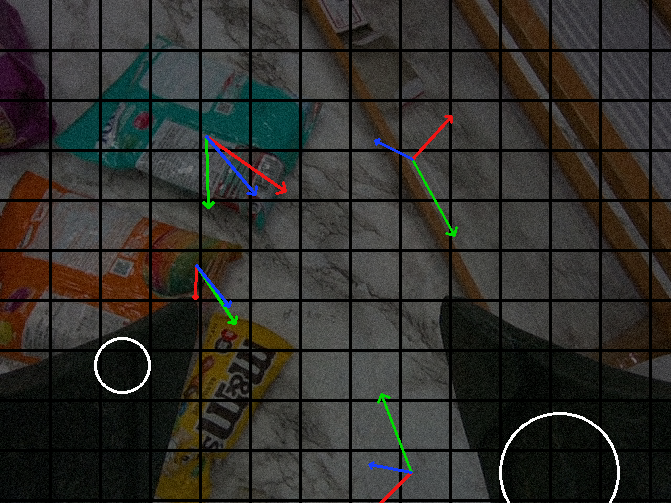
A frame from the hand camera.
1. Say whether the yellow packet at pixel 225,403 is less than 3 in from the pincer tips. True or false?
false
